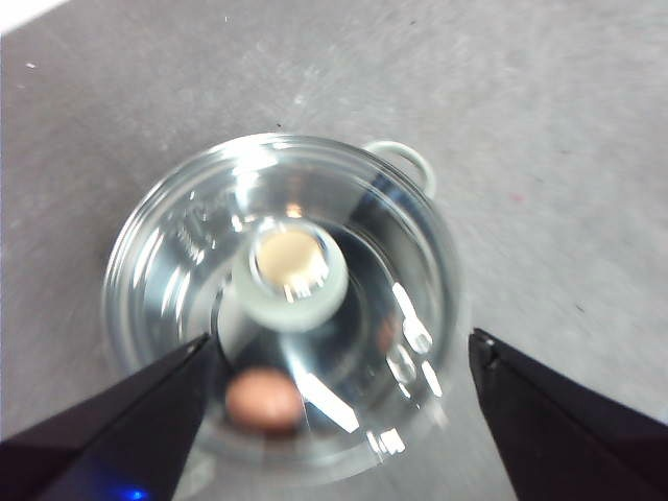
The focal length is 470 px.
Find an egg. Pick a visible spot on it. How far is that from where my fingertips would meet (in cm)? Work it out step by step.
Where the fingertips would meet: at (341, 346), depth ≈ 13.3 cm
Egg: at (261, 401), depth ≈ 33.5 cm
Ahead = object depth - fingertip depth = 33.5 - 13.3 = 20.2 cm
Right of the fingertips ≈ -5.7 cm
Down from the fingertips ≈ 7.9 cm
Total distance = √(ahead² + right² + down²) = √(20.2² + (-5.7)² + 7.9²) = 22.4 cm
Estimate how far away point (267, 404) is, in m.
0.334
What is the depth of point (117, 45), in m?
0.538
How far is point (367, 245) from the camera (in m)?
0.422
